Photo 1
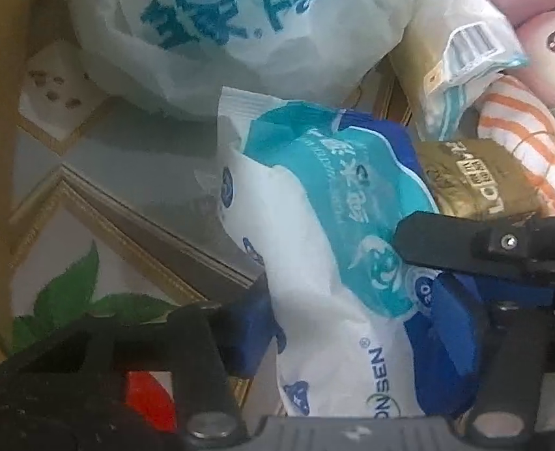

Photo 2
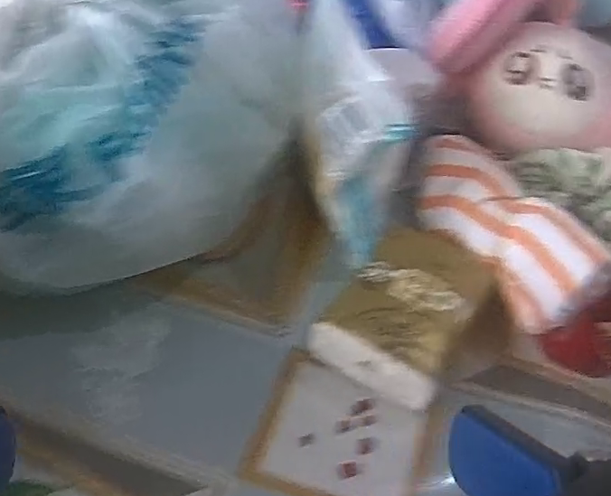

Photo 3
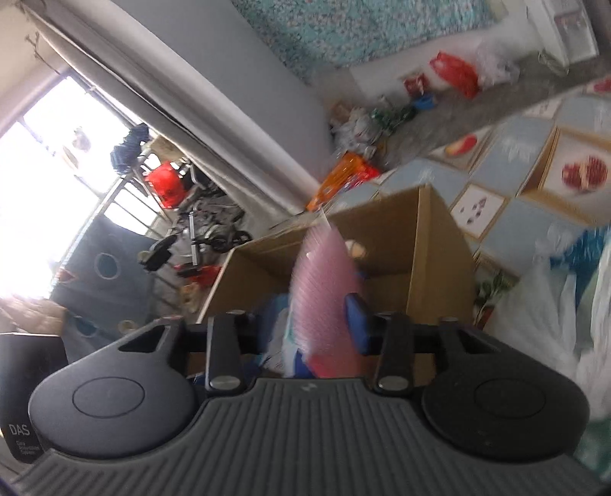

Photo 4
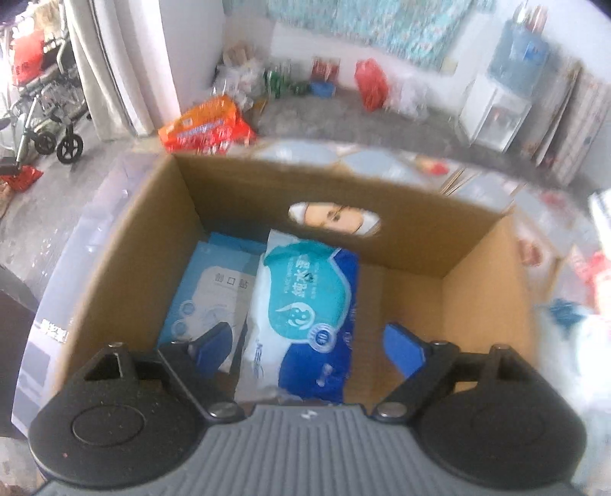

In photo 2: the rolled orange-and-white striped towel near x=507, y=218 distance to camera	29.7 cm.
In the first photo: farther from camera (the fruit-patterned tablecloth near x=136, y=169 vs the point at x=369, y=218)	The fruit-patterned tablecloth near x=136, y=169.
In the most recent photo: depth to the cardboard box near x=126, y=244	16.8 cm.
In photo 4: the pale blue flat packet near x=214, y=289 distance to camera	24.5 cm.
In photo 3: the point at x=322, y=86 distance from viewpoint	158.0 cm.
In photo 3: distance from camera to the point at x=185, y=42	105.6 cm.
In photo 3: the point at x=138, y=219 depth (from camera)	226.4 cm.
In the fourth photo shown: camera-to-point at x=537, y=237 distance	34.7 cm.
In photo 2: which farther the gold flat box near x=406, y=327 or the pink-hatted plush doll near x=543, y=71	The pink-hatted plush doll.
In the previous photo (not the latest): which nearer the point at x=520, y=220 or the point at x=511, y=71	The point at x=520, y=220.
